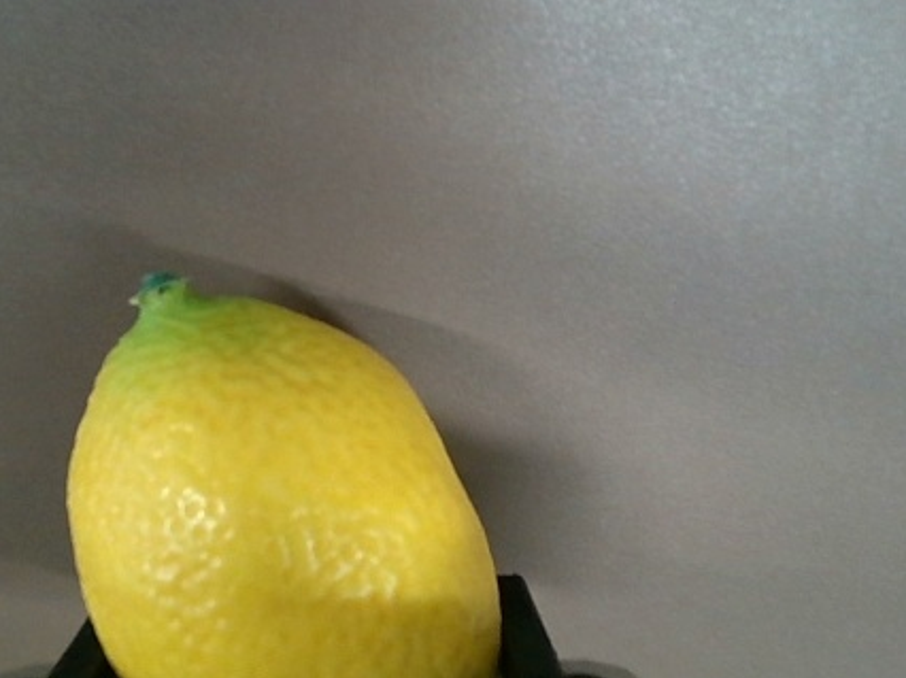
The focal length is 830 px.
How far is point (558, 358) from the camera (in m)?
0.152
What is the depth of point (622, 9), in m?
0.132
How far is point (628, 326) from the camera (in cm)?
15.0
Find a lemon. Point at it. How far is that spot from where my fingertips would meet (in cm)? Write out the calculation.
Where the fingertips would meet: pixel (321, 606), depth ≈ 16.4 cm
Lemon: pixel (281, 547), depth ≈ 10.6 cm
Forward = object depth − fingertip depth = 10.6 − 16.4 = -5.8 cm
Right of the fingertips ≈ -0.1 cm
Down from the fingertips ≈ -2.9 cm
Distance = √(forward² + right² + down²) = √((-5.8)² + (-0.1)² + (-2.9)²) = 6.5 cm
